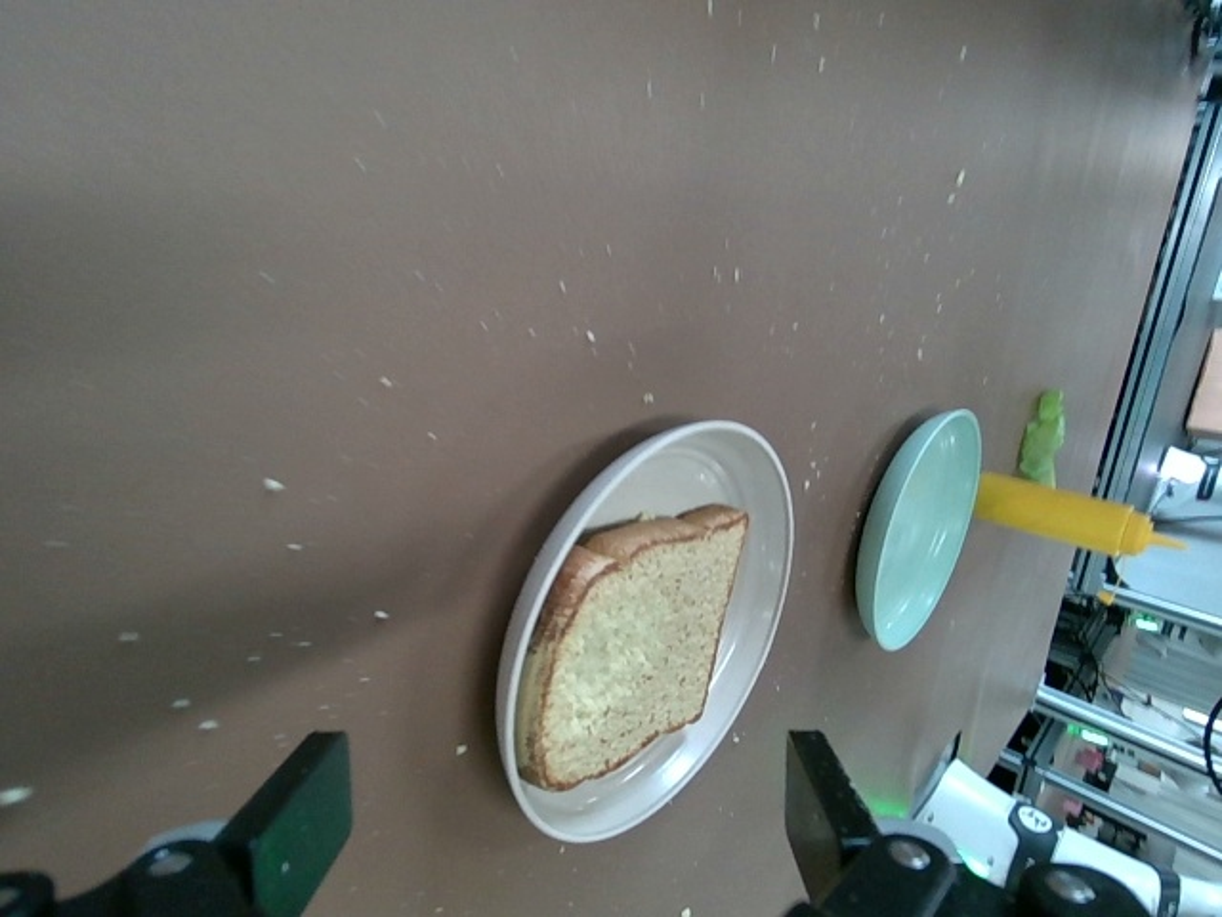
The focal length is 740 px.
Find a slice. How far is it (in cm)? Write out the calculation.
Pixel: (621, 654)
Opposite edges: (592, 775), (653, 521)
Apparent size = sqrt((653 - 592)^2 + (775 - 521)^2) = 261 px
Physical size: about 11.2 cm
Distance from the camera = focal length * physical size / apparent size = 740 * 11.2 / 261 = 31.8 cm
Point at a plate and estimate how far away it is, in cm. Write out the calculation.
Pixel: (694, 467)
Opposite edges: (540, 830), (742, 427)
Apparent size = sqrt((742 - 540)^2 + (830 - 427)^2) = 451 px
Physical size: about 19.3 cm
Distance from the camera = focal length * physical size / apparent size = 740 * 19.3 / 451 = 31.7 cm
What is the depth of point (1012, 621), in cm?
111.4
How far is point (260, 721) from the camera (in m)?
0.223
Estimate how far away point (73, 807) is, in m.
0.190
